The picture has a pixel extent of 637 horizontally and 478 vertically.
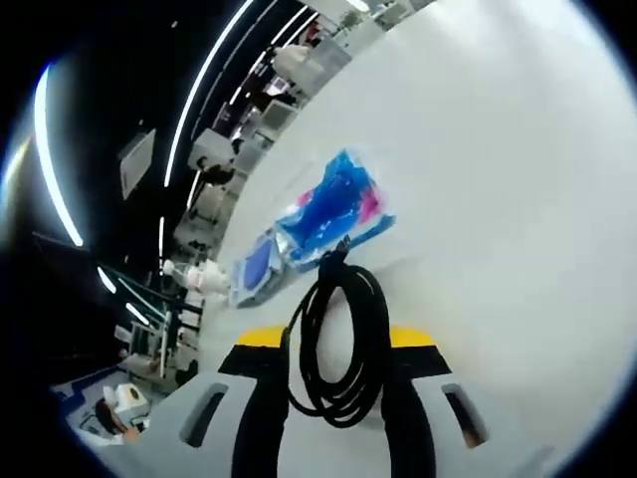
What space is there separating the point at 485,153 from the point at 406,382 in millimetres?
142

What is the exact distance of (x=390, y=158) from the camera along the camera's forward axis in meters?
0.190

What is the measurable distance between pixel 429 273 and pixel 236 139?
3.414 metres

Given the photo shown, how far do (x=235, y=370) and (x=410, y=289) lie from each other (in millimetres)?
105

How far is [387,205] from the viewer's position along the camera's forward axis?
163mm

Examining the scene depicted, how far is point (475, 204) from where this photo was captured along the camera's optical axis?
105 mm

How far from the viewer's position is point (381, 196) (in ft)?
0.553

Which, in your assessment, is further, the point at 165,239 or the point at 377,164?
the point at 165,239

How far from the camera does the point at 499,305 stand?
7.4 cm

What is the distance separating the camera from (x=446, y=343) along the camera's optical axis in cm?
8.7

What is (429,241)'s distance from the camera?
12.4 cm

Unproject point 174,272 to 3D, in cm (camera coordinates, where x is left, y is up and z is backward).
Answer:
(35.6, -9.0, -38.2)

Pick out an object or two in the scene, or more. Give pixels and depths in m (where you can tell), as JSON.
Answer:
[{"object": "white table", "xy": [499, 199], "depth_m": 0.092}, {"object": "blue packet", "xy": [332, 204], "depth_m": 0.201}, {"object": "coiled black cable", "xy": [373, 334]}]

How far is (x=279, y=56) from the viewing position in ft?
5.776

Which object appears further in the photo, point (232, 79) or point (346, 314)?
point (232, 79)

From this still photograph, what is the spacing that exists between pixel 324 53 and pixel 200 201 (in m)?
4.710

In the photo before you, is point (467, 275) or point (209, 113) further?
point (209, 113)

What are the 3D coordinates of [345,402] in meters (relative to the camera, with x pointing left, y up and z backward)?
(-0.009, -0.101, -0.095)
